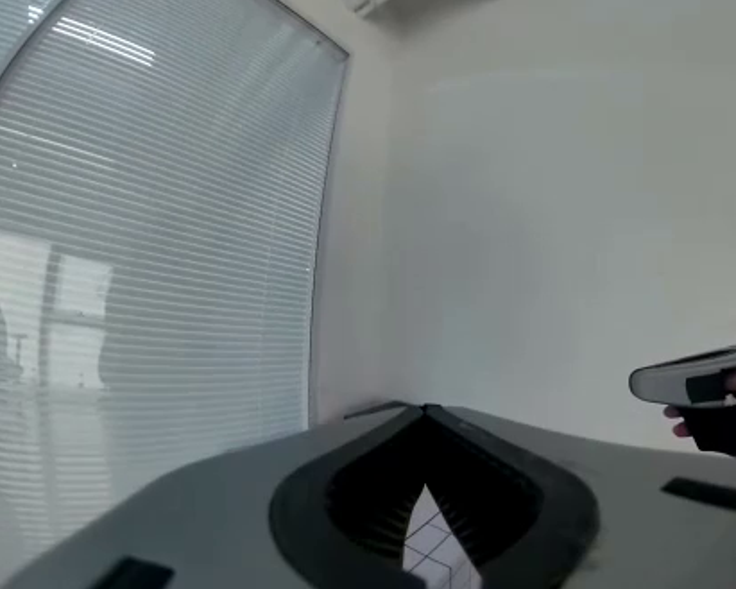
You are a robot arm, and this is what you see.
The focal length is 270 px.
depth from camera for the spot at pixel (376, 124)
A: 25 inches B: 44 inches C: 78 inches
Answer:
B
Estimate the distance from the camera to the spot at pixel (323, 136).
A: 23 inches B: 37 inches
Answer:
B
How far does the spot at pixel (239, 124) lie from the point of view of this shot?
A: 10 inches B: 14 inches C: 29 inches D: 20 inches
Answer:
C
